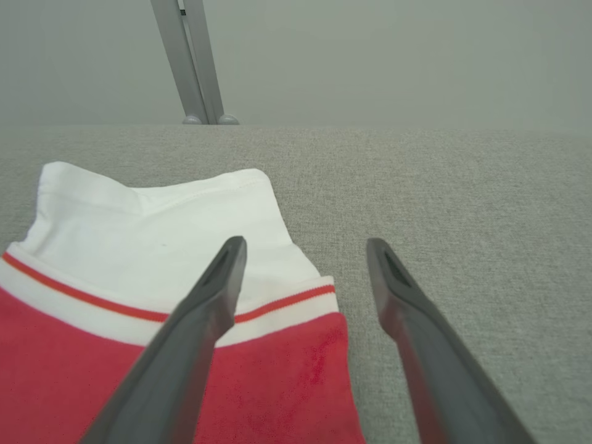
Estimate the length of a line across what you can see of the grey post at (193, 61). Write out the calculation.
Real size ~ 7.8 cm
Edge pixels: (170, 68), (213, 57)
Size in pixels = sqrt((213 - 170)**2 + (68 - 57)**2) = 44 px
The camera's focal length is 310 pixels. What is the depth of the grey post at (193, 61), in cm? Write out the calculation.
Depth = focal length * real size / size in pixels = 310 * 7.8 / 44 = 55.0 cm
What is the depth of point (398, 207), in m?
0.19
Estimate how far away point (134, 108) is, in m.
0.57
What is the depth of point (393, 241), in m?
0.17
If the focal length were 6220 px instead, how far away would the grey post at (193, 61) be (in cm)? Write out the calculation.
Depth = focal length * real size / size in pixels = 6220 * 7.8 / 44 = 1102.6 cm
